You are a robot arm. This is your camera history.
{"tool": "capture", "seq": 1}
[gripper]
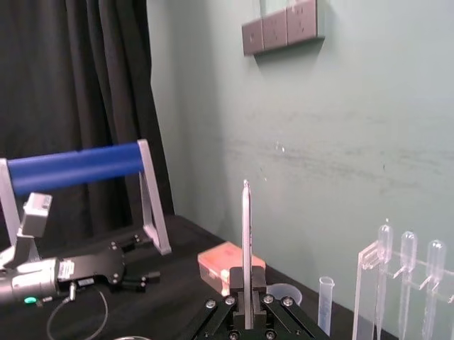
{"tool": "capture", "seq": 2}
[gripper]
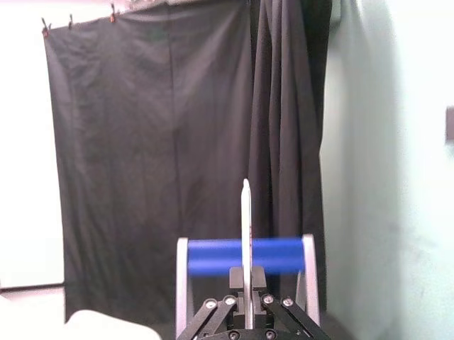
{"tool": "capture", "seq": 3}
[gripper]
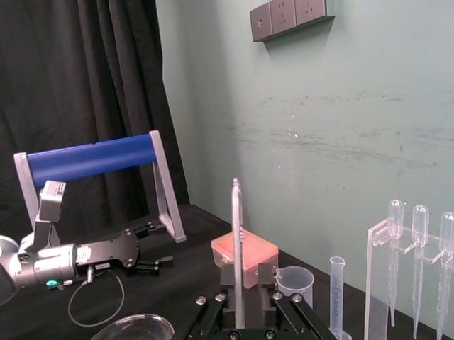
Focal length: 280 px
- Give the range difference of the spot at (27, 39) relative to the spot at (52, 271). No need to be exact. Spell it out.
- twenty-six inches
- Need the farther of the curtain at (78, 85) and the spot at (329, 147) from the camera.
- the curtain at (78, 85)
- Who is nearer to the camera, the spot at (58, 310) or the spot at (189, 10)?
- the spot at (58, 310)
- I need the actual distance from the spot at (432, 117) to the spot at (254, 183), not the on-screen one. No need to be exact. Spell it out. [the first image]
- twenty-three inches
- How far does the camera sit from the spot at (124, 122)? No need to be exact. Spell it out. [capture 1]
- thirty-eight inches
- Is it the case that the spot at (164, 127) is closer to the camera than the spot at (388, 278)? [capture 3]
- no
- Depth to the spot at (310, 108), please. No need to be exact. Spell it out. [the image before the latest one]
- thirty-eight inches
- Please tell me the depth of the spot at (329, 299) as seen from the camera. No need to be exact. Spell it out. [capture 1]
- fourteen inches
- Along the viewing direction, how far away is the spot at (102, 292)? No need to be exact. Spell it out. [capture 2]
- fifty-eight inches
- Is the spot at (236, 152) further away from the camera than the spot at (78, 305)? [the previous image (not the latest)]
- no
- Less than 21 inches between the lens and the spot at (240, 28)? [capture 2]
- no
